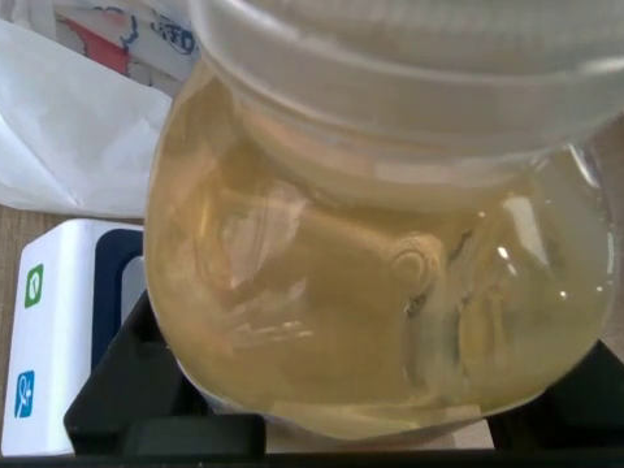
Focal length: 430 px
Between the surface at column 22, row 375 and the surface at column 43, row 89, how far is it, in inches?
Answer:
~4.8in
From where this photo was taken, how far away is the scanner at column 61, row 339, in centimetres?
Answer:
~16.7cm
